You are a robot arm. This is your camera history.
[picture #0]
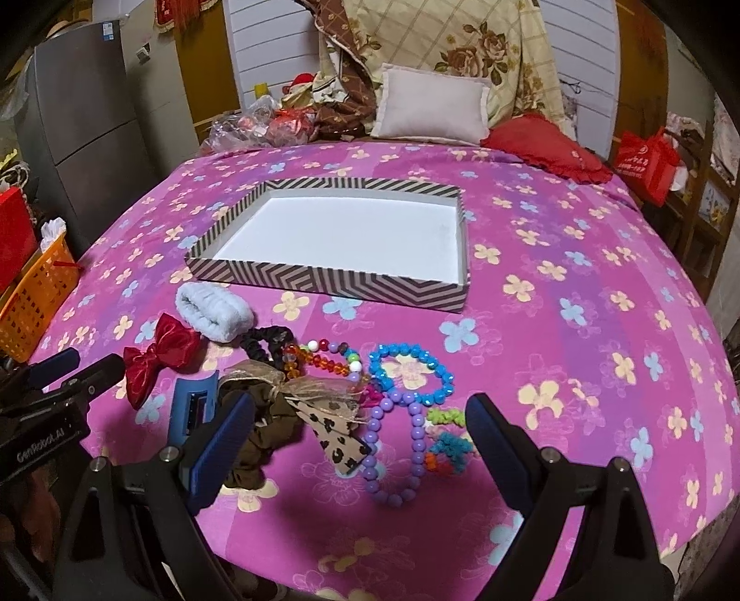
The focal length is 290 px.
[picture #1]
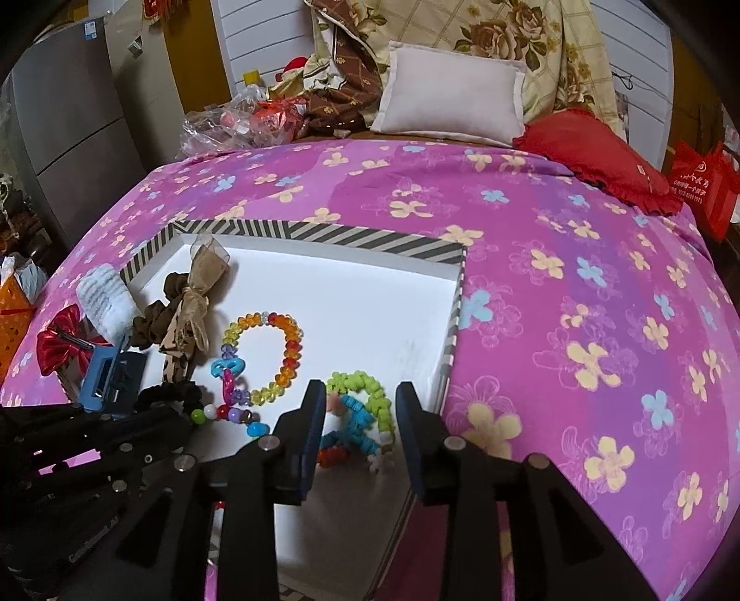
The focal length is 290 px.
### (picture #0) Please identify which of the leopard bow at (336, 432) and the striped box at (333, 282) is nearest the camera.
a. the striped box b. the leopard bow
b. the leopard bow

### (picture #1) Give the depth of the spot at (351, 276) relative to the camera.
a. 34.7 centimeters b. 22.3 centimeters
b. 22.3 centimeters

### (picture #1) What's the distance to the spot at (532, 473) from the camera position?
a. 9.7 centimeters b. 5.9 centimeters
b. 5.9 centimeters

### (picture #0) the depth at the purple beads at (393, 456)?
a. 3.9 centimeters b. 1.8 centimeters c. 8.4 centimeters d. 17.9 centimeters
d. 17.9 centimeters

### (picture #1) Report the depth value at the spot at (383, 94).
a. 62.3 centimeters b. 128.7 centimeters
a. 62.3 centimeters

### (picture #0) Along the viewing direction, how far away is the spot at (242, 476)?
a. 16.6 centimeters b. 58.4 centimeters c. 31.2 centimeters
a. 16.6 centimeters

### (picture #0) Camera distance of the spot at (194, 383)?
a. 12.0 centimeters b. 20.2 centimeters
b. 20.2 centimeters

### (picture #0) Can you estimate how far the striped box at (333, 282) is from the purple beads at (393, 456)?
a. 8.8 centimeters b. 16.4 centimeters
b. 16.4 centimeters

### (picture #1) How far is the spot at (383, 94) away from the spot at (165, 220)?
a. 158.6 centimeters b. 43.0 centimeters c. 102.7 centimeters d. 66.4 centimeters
d. 66.4 centimeters

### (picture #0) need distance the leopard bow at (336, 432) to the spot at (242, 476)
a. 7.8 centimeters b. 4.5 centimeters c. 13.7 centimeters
a. 7.8 centimeters

